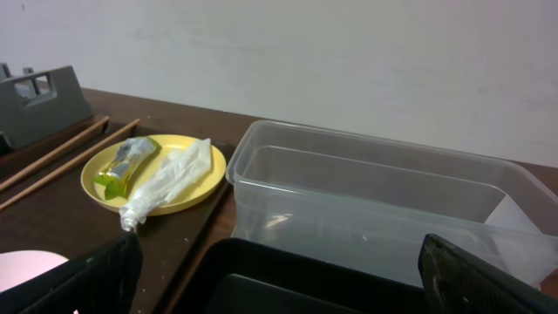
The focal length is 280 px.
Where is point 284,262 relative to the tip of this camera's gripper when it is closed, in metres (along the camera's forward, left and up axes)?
(0.164, -0.008, -0.063)

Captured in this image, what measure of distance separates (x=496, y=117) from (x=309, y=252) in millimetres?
494

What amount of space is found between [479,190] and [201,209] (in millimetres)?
351

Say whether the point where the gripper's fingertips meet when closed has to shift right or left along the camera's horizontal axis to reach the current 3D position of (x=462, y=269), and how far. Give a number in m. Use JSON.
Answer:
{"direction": "right", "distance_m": 0.049}

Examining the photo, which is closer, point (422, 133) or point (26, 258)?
point (26, 258)

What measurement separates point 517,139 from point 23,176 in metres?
0.83

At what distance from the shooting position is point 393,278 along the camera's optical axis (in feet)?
0.96

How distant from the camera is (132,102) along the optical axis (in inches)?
24.95

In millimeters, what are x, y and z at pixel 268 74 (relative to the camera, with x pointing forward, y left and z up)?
(587, 16, 168)

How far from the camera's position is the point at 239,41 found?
0.57 m

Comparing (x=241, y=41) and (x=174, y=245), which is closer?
(x=174, y=245)

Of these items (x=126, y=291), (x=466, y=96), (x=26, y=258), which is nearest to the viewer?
(x=126, y=291)

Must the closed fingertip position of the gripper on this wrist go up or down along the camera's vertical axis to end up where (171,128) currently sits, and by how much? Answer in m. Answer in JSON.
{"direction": "up", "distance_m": 0.087}

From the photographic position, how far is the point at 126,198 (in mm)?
352

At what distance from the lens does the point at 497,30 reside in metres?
0.47

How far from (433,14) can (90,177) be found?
592 millimetres

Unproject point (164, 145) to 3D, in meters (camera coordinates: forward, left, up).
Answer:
(0.460, 0.183, 0.017)

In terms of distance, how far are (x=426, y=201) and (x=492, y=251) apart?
13.4 centimetres

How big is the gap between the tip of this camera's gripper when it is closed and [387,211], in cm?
16.6

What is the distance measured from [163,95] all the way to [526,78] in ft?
2.37

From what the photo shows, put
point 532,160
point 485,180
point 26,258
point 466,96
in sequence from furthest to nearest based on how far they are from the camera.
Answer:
point 532,160 → point 466,96 → point 485,180 → point 26,258

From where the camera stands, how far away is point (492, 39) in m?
0.48

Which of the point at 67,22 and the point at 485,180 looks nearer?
the point at 485,180

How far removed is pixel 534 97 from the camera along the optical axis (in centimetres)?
50.9

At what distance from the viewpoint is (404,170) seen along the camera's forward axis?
356mm

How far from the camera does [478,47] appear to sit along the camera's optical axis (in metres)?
0.49

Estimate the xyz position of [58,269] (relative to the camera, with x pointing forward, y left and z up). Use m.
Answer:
(0.067, 0.052, -0.027)
